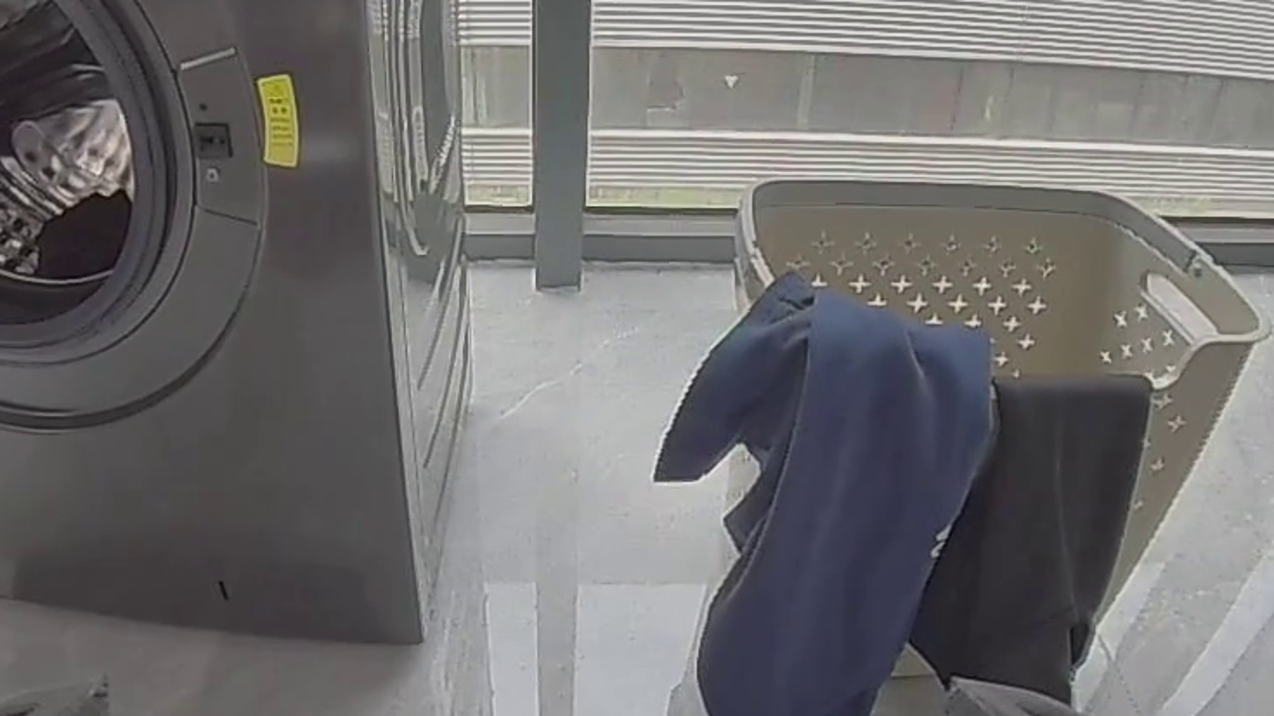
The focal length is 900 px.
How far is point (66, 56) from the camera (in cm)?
74.5
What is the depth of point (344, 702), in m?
0.689
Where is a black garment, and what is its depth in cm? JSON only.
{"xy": [1028, 560], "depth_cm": 53.3}
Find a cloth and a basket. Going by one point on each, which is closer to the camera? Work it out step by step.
Cloth: at (855, 403), depth: about 50.3 cm
Basket: at (1085, 283), depth: about 74.4 cm
Depths: 50.3 < 74.4
Closer: cloth
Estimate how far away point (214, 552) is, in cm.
68.2
